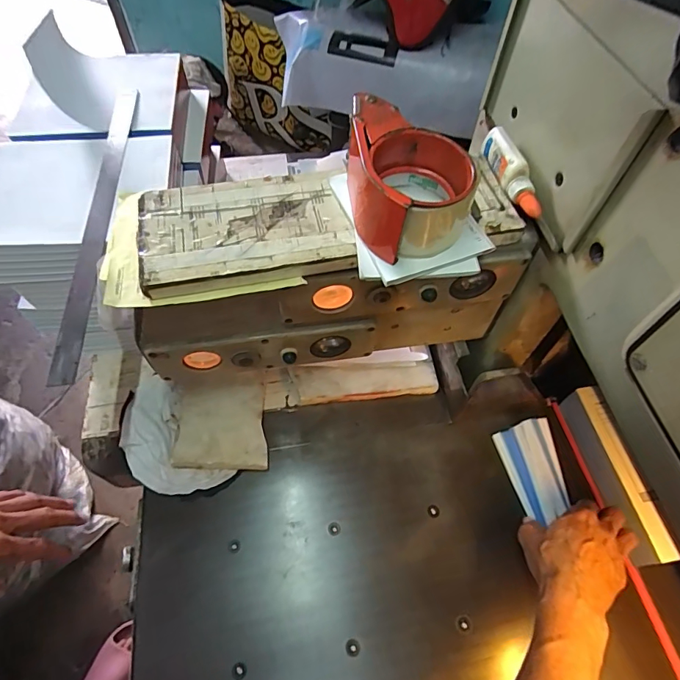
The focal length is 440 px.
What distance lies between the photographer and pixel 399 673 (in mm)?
447

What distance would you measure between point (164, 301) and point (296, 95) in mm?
707

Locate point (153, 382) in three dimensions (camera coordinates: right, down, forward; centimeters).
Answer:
(-25.1, 5.8, 59.9)

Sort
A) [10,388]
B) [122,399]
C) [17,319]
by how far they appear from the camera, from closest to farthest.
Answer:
[122,399] < [10,388] < [17,319]

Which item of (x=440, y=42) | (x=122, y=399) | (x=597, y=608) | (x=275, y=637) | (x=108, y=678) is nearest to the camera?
(x=597, y=608)

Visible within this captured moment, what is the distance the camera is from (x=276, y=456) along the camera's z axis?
567 mm

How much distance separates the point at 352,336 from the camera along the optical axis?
0.477 meters

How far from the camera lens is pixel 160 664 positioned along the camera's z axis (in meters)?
0.441

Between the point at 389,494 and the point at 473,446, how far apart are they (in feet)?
0.415

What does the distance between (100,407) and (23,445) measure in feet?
2.559

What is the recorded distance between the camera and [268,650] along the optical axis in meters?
0.455

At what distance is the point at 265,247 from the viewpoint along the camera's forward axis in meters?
0.360

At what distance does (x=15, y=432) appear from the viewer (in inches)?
45.58

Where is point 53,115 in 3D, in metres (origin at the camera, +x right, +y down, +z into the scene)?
(-0.362, -0.283, 0.562)

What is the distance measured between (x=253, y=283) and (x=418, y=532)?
0.351 metres

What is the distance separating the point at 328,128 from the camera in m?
1.159

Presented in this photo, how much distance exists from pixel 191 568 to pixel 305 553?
0.412ft

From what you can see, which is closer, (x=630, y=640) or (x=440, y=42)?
(x=630, y=640)

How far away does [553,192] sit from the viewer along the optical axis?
1.251 ft

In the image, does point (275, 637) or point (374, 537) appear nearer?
point (275, 637)

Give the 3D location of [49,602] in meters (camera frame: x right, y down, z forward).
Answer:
(-0.809, 0.731, 1.238)

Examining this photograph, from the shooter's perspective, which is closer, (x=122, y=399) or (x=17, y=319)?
(x=122, y=399)

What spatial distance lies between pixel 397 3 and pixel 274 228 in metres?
0.660
